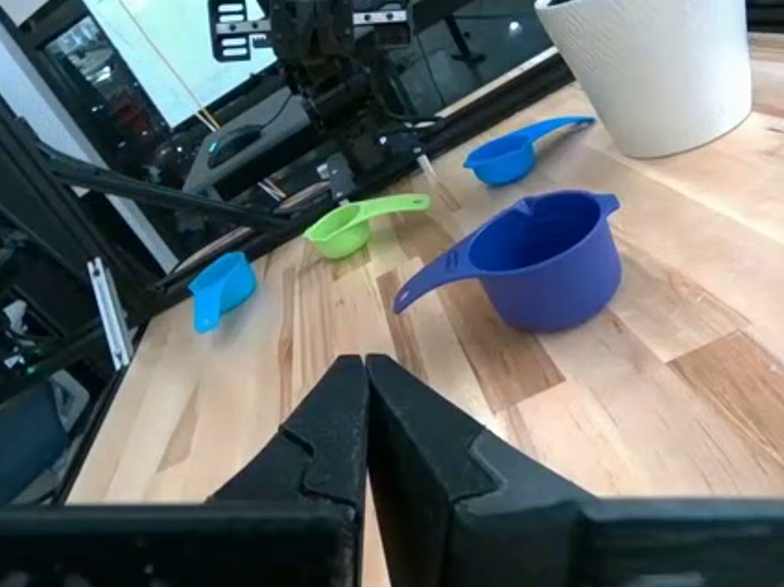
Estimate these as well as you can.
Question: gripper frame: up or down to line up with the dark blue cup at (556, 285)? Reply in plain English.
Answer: Shift down.

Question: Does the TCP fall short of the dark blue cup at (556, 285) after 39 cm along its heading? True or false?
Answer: false

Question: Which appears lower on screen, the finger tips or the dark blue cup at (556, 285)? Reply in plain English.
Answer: The finger tips are lower in the picture.

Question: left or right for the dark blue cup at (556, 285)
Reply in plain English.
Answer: Right, as far as I can tell.

